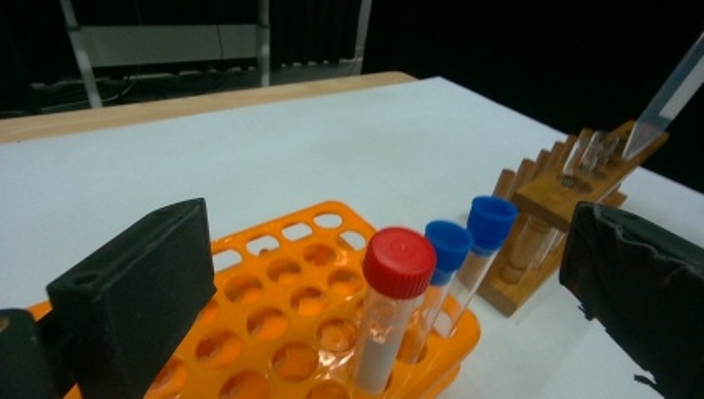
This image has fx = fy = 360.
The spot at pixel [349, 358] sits 152 mm from the camera.
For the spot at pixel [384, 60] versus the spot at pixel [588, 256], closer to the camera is the spot at pixel [588, 256].
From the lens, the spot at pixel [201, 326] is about 155 mm away.
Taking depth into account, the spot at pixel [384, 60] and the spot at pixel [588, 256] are 1564 mm apart.
